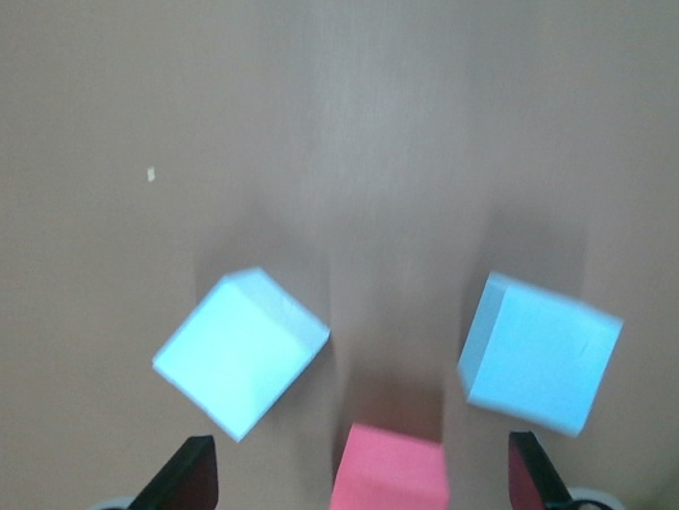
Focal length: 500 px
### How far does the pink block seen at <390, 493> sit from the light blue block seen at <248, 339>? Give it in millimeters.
109

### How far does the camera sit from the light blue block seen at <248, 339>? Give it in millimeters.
253

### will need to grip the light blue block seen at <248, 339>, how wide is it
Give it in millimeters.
78

